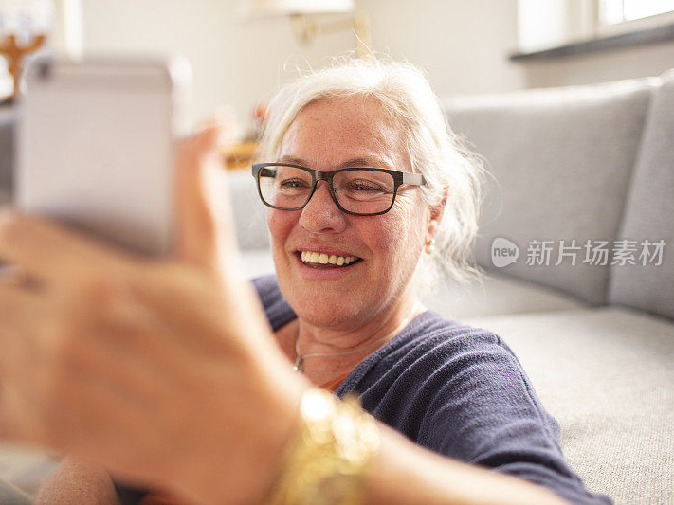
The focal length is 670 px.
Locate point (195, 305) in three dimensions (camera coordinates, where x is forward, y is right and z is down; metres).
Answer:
(0.40, -0.08, 0.03)

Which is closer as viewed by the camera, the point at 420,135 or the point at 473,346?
the point at 473,346

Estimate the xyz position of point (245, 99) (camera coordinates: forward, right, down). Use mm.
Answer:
(4269, -590, -980)

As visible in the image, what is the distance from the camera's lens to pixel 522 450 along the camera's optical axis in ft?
1.98

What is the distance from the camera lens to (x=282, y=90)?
1231mm

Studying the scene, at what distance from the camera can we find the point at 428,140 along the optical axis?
3.55 ft

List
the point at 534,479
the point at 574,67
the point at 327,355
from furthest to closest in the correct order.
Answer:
1. the point at 574,67
2. the point at 327,355
3. the point at 534,479

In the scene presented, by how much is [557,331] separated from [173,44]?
3.43 m

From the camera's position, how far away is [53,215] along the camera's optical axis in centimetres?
44

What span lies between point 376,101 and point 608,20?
2.08 metres

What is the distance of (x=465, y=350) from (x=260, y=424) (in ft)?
1.39

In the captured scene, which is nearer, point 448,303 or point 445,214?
point 445,214

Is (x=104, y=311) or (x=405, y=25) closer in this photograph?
(x=104, y=311)

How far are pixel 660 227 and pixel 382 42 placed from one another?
248cm

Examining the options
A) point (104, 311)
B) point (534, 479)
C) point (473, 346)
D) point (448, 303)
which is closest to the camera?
point (104, 311)

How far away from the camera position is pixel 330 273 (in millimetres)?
999

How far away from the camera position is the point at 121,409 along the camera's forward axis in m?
0.40

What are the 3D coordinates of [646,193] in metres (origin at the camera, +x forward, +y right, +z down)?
(1.51, 0.69, -0.13)

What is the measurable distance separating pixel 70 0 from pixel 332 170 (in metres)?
3.70

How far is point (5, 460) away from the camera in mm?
1795

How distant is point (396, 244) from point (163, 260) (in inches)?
24.7

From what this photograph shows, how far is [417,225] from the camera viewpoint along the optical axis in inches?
42.3

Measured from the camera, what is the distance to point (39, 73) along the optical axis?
46 centimetres
